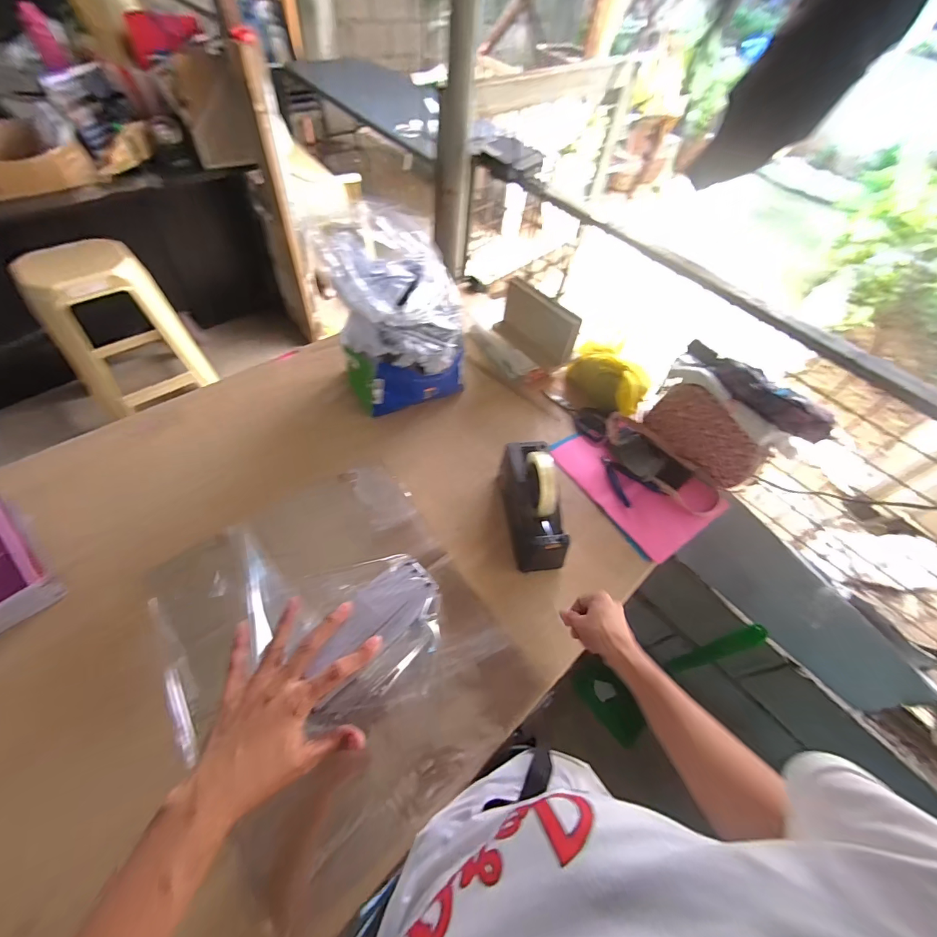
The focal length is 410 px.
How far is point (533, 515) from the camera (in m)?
0.62
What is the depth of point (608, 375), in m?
0.83
